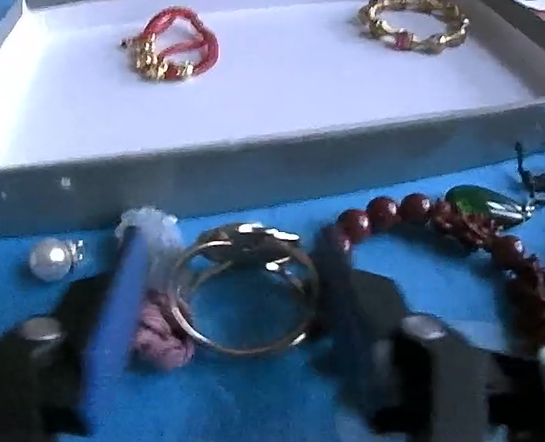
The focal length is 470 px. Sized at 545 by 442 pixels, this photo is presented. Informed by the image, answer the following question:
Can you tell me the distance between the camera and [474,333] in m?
0.133

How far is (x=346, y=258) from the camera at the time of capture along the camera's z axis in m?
0.111

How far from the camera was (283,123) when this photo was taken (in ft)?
0.649

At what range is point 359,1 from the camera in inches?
11.26

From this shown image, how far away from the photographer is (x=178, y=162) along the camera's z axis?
0.141m

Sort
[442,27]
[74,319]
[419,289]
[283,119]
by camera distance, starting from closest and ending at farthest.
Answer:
[74,319], [419,289], [283,119], [442,27]

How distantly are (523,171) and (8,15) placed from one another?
0.271 metres

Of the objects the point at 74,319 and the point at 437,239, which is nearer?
the point at 74,319

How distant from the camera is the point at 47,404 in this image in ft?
0.213

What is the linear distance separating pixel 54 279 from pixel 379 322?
0.343ft

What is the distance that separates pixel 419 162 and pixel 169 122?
0.105 m

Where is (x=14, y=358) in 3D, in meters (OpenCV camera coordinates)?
(-0.042, 0.025, 0.069)

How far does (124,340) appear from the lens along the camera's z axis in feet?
0.305

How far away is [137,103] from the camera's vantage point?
20.6 centimetres

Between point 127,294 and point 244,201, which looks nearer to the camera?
point 127,294

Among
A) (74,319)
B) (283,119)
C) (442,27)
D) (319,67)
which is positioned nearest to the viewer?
(74,319)

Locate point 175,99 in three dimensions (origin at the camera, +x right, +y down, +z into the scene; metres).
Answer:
(-0.045, -0.055, 0.208)

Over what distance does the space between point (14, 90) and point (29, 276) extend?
119 mm

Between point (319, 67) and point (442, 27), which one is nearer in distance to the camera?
point (319, 67)

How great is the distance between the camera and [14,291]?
0.138 m

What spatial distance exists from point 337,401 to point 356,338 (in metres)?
0.041

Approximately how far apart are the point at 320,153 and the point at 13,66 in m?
0.176

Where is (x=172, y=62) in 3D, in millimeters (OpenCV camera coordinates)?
(-50, -78, 222)
